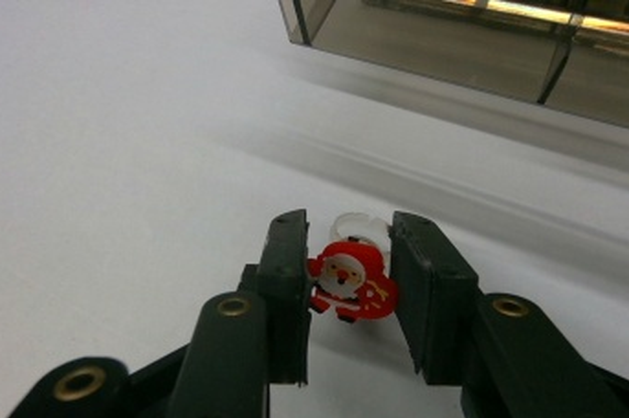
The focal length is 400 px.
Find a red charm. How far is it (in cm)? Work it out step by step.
Position in the image: (353, 288)
Edge pixels: (351, 242), (355, 320)
Apparent span = √((355 − 351)² + (320 − 242)²) = 78 px
Real span ≈ 1.8 cm
Distance from the camera = focal length × real span / apparent span = 400 × 1.8 / 78 = 9.2 cm
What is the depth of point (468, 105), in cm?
15.1
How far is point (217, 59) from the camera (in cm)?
17.9
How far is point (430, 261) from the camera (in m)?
0.076
